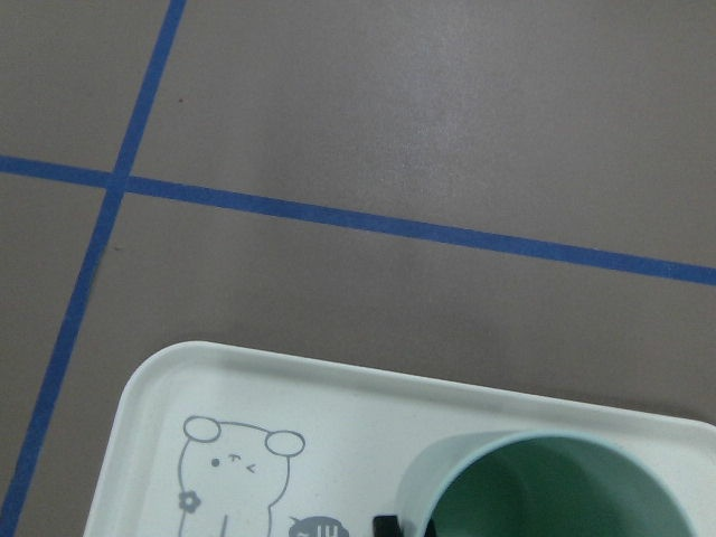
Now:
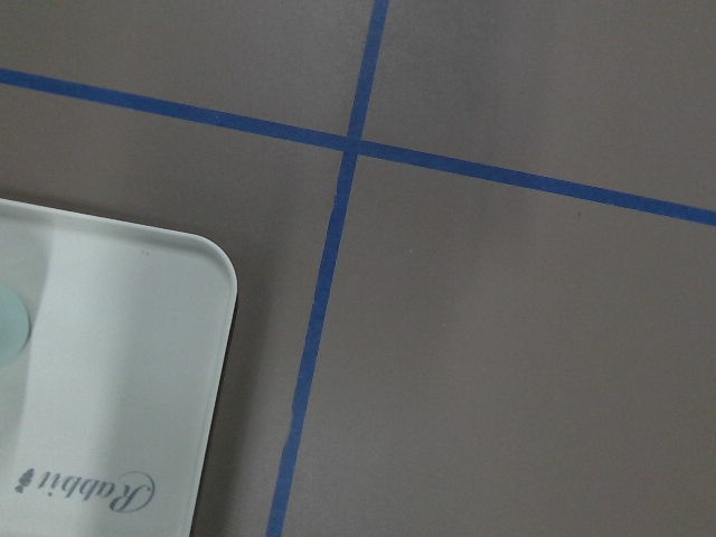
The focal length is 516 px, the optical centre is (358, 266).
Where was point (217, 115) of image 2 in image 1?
[672, 266]
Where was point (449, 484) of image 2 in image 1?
out of view
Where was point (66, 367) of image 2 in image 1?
out of view
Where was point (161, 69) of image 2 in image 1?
[597, 215]
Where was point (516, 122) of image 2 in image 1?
out of view
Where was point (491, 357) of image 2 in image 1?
out of view
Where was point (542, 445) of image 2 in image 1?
out of view
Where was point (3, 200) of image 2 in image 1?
[434, 383]
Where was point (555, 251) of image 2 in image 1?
out of view
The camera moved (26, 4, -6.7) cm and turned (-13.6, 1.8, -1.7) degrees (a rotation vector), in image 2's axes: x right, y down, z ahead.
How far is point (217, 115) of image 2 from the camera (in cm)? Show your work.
Same point in image 1: (672, 266)
Lens distortion: small
Corrected for the turn = (672, 266) rotated by (13.6, -1.8, 1.7) degrees = (660, 152)
Disparity in x = 660 - 217 = 443 px
Pixels from centre = 660 - 358 = 302 px
Depth = (focal length * move right - pixels from centre * move ahead) / disparity = (516 * 26 - 302 * (-6.7)) / 443 = (13416 - (-2023.4)) / 443 = 15439.4 / 443 = 34.9 cm
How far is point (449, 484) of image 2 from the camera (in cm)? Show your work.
Same point in image 1: out of view, so can't triangulate
Depth ~ 35.3 cm
